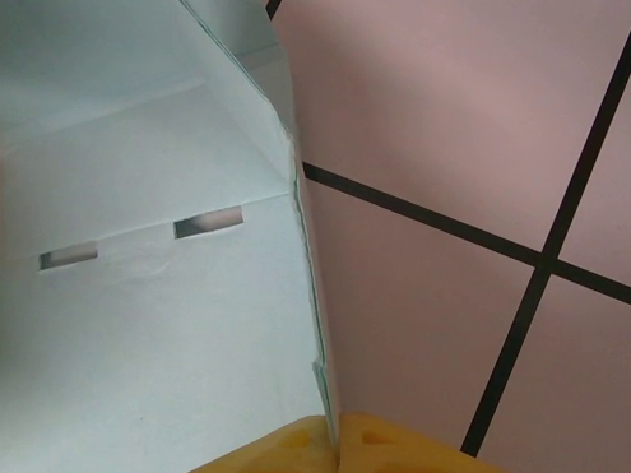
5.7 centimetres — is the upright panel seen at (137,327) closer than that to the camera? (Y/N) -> N
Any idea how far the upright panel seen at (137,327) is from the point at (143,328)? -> ~0.2 centimetres
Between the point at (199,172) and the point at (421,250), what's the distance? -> ~6.5 centimetres
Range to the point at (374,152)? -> ~13.8 centimetres
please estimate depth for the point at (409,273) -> ~12.8 centimetres
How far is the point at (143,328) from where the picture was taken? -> ~13.6 centimetres
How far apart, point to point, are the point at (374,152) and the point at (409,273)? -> ~3.5 centimetres
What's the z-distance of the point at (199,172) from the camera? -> ~14.4 centimetres
